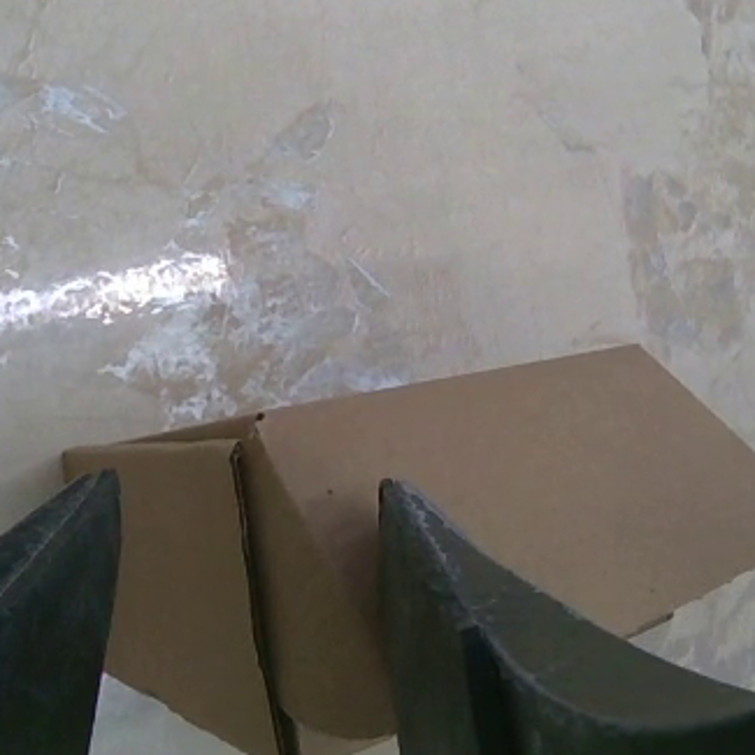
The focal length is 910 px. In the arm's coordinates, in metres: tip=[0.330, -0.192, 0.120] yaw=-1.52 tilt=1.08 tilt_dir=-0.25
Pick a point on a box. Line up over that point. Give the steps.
Box: at (577, 468)
Going straight down, the gripper lands at: (204, 497)
Gap right in the picture ≈ 0.069 m
Gap up in the picture ≈ 0.005 m
Picture right, in the arm's axes = (cos(yaw), sin(yaw)) = (cos(-1.52), sin(-1.52)) = (0.051, -0.999)
Picture up, in the arm's axes = (-sin(yaw), cos(yaw)) = (0.999, 0.051)
Move = gap right × picture right + gap up × picture up = 0.069 × (0.051, -0.999) + 0.005 × (0.999, 0.051) = (0.009, -0.069) m
Goal = tip + move = (0.330, -0.192) + (0.009, -0.069) = (0.339, -0.261) m
Length of the move = √(0.009² + (-0.069)²) = 0.070 m
Lined up already (within 0.02 m)? 0.070 ≥ 0.02, so no
